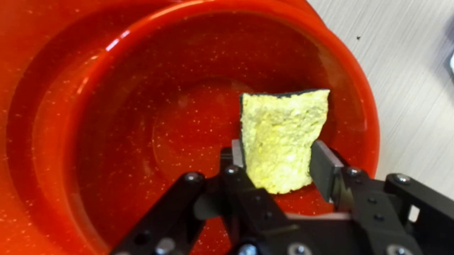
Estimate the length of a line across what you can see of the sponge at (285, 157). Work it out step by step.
True span ≈ 6.4 cm
Opposite edges: (284, 94), (286, 193)
Span in pixels = √((286 - 284)² + (193 - 94)²) = 99 px
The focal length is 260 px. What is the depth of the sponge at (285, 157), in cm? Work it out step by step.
Distance = focal length · true span / span in pixels = 260 · 6.4 / 99 = 16.8 cm
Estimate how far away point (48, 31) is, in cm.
14.0
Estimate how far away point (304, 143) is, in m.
0.160
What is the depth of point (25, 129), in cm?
15.0
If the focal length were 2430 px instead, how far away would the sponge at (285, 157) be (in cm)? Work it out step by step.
Distance = focal length · true span / span in pixels = 2430 · 6.4 / 99 = 157.1 cm
